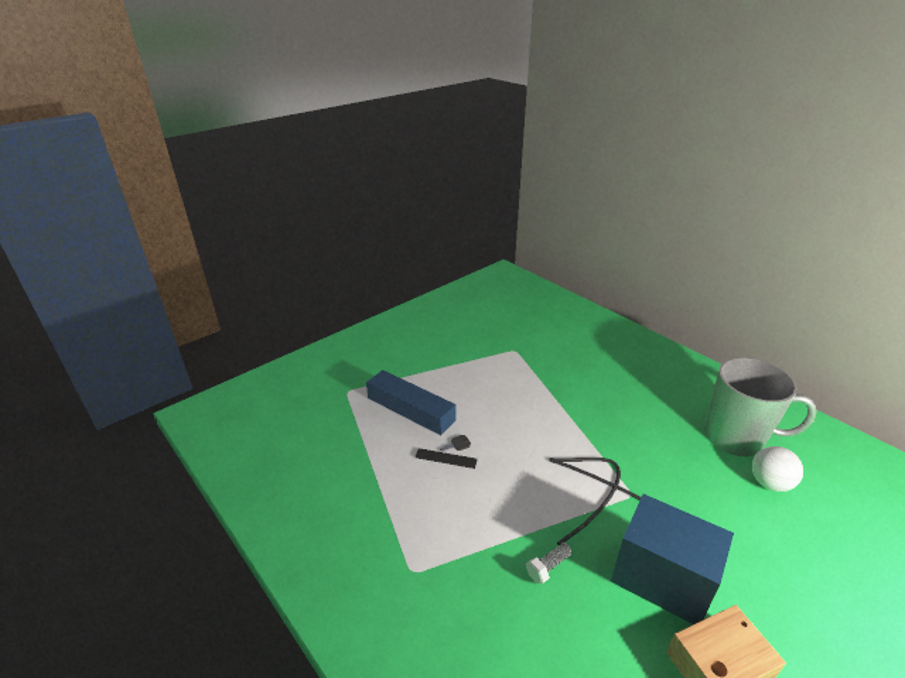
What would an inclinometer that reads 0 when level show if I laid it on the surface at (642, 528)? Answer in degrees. 0 deg
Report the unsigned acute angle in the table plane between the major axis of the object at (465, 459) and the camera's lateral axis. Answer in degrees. 14 deg
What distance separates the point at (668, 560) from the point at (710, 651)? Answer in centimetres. 8cm
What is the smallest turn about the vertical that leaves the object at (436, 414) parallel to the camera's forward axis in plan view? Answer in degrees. 55 deg
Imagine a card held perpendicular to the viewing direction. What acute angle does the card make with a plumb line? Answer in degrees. 35 deg
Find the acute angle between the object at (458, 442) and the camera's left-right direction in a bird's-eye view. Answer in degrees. 26 deg
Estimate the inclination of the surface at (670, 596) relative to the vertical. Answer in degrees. 0 deg
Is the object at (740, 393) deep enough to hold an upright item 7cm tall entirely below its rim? yes
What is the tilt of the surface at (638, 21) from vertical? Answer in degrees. 0 deg
